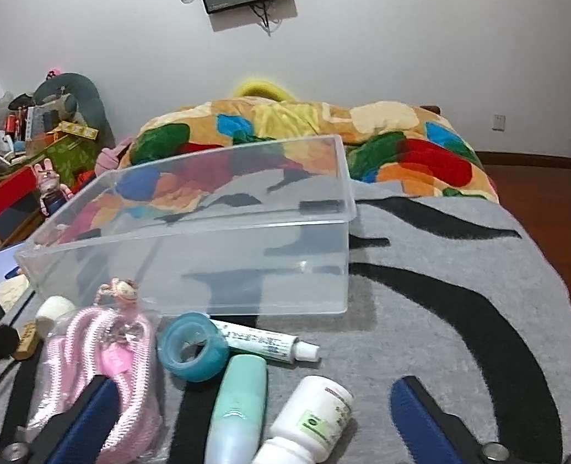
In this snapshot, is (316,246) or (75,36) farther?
(75,36)

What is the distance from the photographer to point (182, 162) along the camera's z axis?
32.9 centimetres

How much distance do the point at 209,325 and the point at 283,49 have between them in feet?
5.420

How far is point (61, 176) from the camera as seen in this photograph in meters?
1.438

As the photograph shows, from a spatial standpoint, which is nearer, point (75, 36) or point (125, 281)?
point (125, 281)

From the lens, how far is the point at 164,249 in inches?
7.73

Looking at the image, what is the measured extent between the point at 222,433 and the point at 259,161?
24.8cm

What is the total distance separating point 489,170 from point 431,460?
200.5 cm

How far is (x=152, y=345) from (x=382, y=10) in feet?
5.725

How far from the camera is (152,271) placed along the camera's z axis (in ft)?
0.680

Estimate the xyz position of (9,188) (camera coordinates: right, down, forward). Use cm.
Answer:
(-101.6, -21.3, 96.6)

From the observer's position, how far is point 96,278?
0.215 metres

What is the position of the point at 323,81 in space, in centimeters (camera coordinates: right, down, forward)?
(20.5, -76.7, 160.8)

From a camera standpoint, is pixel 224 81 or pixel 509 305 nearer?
pixel 509 305

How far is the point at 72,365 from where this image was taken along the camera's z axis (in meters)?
0.168

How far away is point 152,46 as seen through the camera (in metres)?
1.509

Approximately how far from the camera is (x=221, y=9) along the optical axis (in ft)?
4.422

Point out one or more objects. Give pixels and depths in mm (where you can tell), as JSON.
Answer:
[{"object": "colourful quilt", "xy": [381, 119], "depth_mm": 798}, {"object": "white tube", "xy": [265, 344], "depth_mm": 182}, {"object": "teal tape ring", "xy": [192, 346]}, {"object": "mint bottle", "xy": [235, 417], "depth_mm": 142}, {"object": "bagged pink rope", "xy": [106, 362]}, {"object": "white gauze roll", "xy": [53, 310], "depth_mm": 205}]
